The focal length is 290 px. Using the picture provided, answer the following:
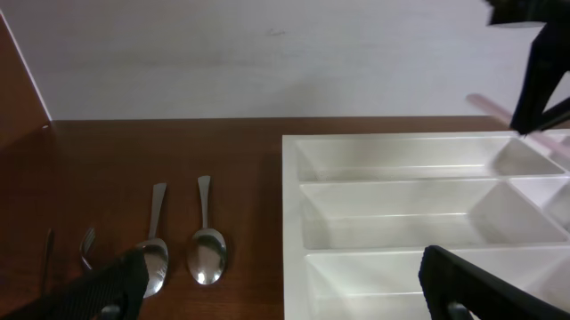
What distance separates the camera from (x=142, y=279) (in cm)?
9.3

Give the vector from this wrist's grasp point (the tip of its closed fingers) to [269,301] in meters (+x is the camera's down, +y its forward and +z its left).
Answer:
(0.097, 0.171, 0.015)

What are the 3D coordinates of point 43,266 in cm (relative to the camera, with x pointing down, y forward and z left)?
(11.3, 30.5, 26.0)

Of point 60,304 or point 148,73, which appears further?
point 148,73

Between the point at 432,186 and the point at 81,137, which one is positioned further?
the point at 81,137

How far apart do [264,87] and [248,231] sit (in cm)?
34.8

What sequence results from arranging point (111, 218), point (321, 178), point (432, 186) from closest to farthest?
point (432, 186) < point (111, 218) < point (321, 178)

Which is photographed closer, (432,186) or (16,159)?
(432,186)

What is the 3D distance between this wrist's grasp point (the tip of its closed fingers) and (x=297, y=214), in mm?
197

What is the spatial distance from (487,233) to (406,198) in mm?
95

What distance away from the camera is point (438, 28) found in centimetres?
53.4

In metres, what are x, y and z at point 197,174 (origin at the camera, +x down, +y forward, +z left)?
(0.022, 0.450, 0.139)

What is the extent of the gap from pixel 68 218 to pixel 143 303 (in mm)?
191

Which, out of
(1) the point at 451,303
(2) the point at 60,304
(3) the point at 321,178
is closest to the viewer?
(2) the point at 60,304

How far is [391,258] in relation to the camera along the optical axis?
25.2cm

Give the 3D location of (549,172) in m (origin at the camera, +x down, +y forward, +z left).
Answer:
(0.015, 0.362, -0.334)

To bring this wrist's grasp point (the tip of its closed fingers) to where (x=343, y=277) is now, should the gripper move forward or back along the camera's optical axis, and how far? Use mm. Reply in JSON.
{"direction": "forward", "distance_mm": 167}

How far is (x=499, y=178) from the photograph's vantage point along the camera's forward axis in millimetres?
336

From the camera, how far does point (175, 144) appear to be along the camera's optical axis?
53.6 cm

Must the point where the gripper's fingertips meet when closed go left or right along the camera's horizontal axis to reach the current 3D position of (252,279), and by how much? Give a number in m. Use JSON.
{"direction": "left", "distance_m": 0.033}

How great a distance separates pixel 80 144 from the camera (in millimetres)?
550

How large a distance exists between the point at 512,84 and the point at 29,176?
89.3 cm

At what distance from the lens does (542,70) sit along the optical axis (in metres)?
0.239

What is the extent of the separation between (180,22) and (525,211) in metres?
0.602

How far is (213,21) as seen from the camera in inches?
21.32

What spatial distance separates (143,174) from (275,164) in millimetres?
208

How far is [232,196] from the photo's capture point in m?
0.401
